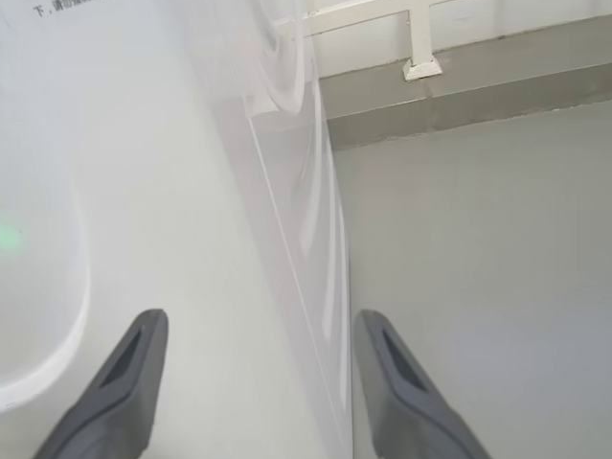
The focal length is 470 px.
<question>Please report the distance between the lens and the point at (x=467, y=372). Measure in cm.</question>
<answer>52.7</answer>
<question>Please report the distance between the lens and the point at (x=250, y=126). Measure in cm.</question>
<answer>20.6</answer>
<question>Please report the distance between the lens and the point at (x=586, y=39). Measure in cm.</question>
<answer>92.3</answer>
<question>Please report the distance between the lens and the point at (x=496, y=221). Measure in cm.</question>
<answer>70.9</answer>
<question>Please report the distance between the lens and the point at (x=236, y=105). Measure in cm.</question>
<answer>18.9</answer>
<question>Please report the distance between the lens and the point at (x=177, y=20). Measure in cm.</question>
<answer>15.2</answer>
